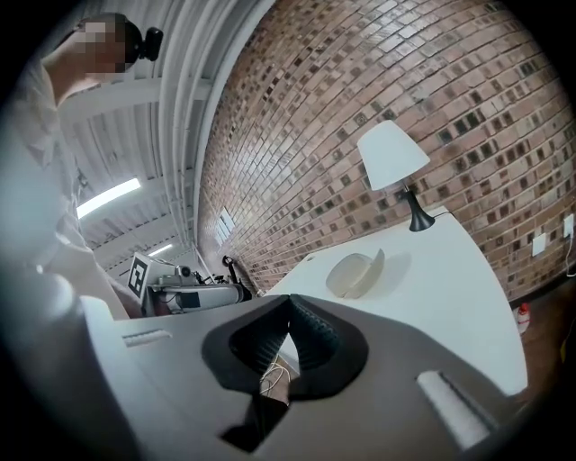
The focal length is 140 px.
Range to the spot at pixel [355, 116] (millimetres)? 441 millimetres
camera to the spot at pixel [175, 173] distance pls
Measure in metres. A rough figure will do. 1.63 metres
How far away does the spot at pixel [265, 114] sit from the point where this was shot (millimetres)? 715 millimetres
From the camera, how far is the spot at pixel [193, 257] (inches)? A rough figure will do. 173 inches
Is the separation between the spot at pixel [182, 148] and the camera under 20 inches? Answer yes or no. no
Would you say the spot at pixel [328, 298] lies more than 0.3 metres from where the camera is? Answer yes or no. yes
